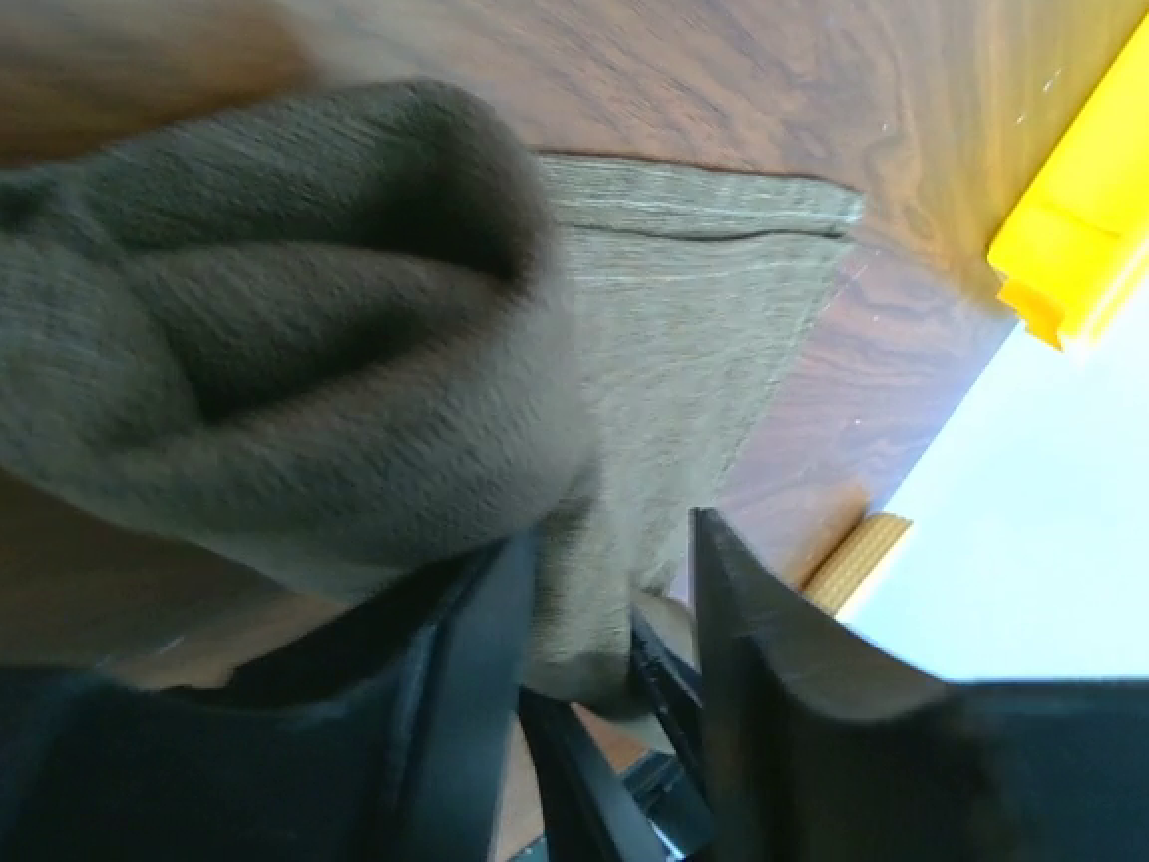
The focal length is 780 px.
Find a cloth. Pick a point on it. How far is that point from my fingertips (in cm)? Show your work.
Where the fingertips would meet: at (608, 518), depth ≈ 14.8 cm
Cloth: at (290, 352), depth ≈ 8.6 cm
Forward = object depth − fingertip depth = 8.6 − 14.8 = -6.2 cm
Right of the fingertips ≈ -3.2 cm
Down from the fingertips ≈ -2.9 cm
Straight-line distance = √(forward² + right² + down²) = √((-6.2)² + (-3.2)² + (-2.9)²) = 7.6 cm
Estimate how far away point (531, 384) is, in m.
0.098
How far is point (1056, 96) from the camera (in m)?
0.334
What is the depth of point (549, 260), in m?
0.099
